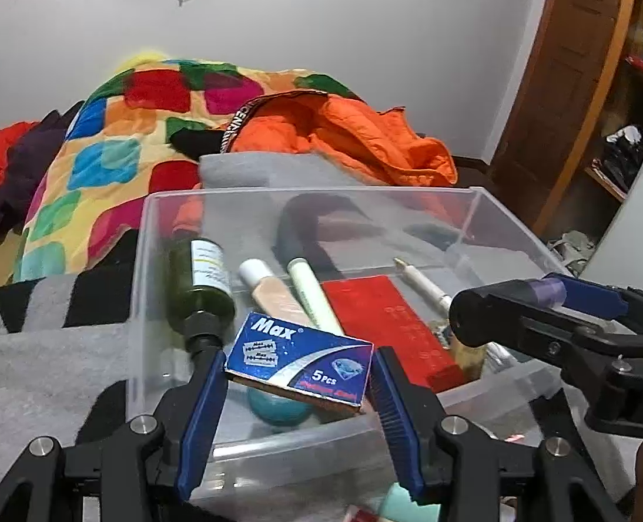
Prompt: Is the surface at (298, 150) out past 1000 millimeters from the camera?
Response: no

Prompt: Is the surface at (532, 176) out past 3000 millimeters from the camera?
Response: no

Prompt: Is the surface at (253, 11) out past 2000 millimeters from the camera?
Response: no

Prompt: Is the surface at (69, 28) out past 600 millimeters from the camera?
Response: yes

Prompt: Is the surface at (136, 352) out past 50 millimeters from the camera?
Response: yes

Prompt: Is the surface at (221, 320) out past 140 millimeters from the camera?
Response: yes

